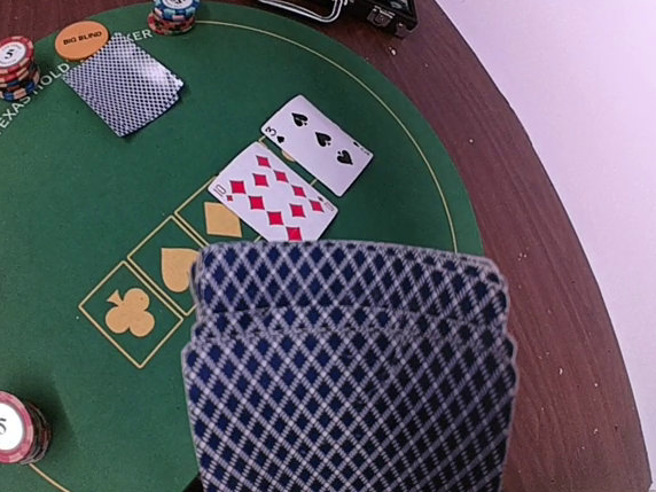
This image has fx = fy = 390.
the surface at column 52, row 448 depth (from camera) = 171 millimetres
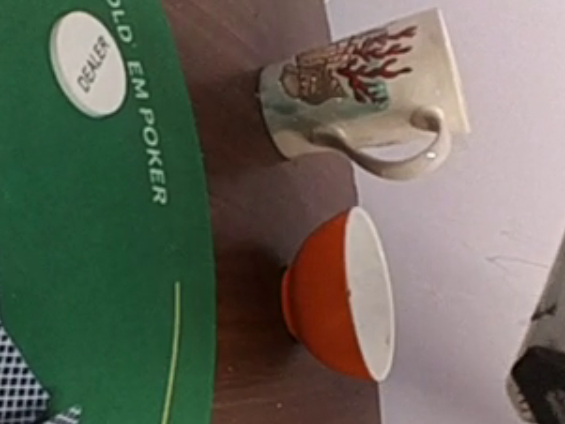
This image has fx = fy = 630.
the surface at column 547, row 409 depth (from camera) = 200 millimetres
